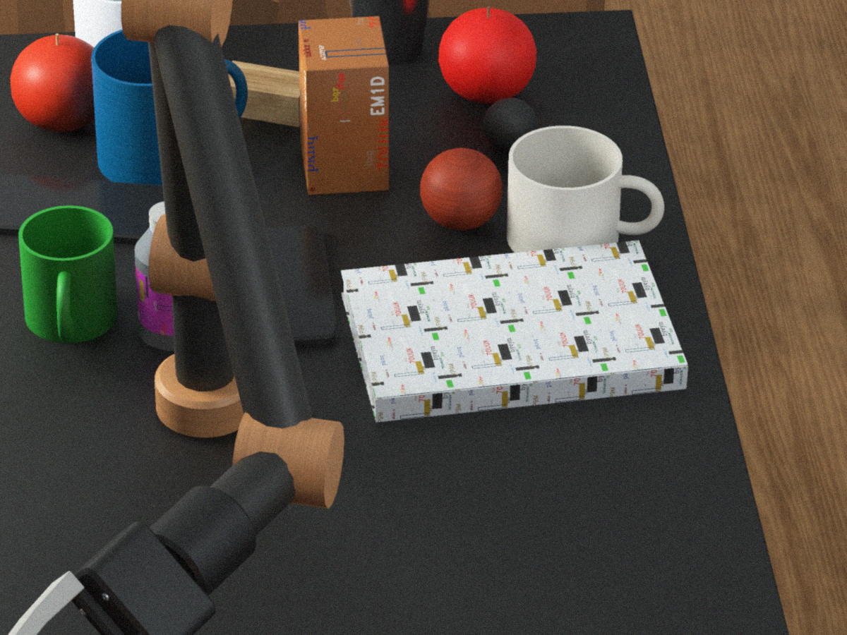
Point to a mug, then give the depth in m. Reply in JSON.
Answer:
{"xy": [570, 191], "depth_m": 2.687}

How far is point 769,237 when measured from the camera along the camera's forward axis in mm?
3827

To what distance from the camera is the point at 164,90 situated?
93.03 inches

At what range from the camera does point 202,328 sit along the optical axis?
251.2 cm

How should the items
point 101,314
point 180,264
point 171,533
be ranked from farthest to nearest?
point 101,314
point 180,264
point 171,533

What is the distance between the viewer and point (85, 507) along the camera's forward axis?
8.183 feet

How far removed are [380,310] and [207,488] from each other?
0.451 metres

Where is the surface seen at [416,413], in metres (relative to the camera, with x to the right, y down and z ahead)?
(-0.005, 0.072, 2.578)

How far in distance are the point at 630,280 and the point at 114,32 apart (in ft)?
1.591

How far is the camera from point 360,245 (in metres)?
2.758

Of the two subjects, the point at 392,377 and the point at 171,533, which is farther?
the point at 392,377

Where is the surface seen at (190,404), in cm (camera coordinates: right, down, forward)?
(-17.4, 6.5, 253.9)

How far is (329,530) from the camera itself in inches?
97.48

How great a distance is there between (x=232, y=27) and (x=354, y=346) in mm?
475

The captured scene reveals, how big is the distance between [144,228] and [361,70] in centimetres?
21.7

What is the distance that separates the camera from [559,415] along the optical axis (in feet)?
8.476

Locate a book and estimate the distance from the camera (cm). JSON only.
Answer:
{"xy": [511, 331], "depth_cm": 263.0}

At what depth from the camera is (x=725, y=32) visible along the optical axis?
4168 millimetres

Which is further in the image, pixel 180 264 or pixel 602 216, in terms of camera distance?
pixel 602 216
